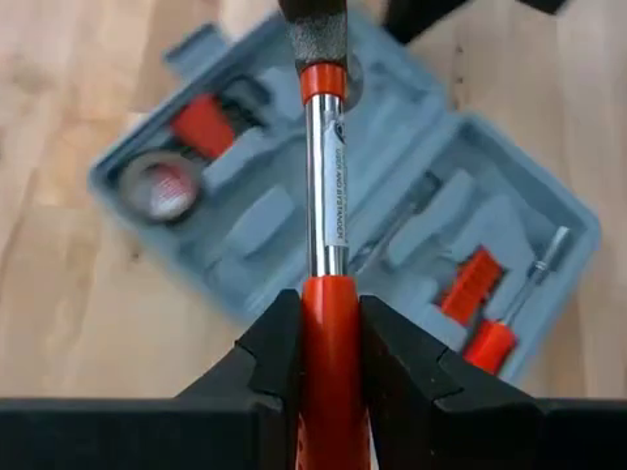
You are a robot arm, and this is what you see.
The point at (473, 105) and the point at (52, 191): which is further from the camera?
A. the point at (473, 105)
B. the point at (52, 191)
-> A.
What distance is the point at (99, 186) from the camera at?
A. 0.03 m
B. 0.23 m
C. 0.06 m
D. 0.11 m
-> B.
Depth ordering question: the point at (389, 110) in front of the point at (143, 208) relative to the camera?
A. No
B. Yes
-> A.
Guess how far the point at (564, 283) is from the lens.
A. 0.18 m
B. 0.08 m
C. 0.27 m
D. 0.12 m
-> C.
